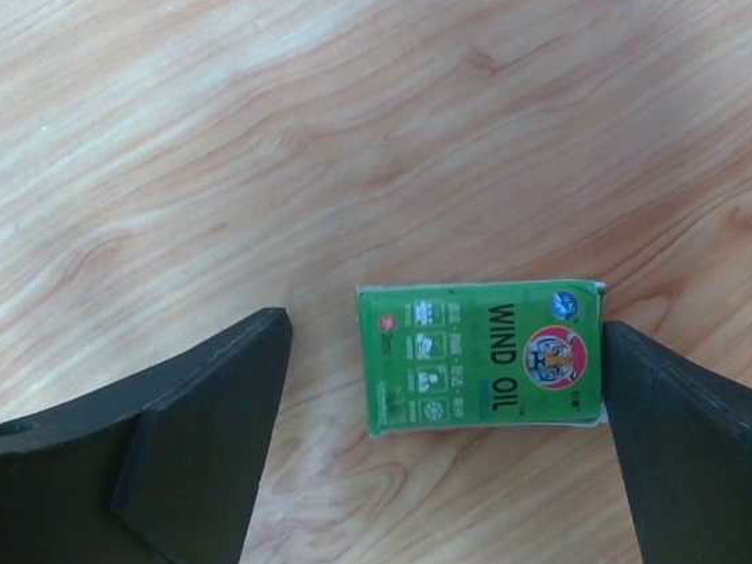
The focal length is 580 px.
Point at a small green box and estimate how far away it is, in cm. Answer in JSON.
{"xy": [479, 350], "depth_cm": 13.6}
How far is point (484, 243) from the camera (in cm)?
15.5
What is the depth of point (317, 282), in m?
0.15
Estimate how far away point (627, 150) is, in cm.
15.7
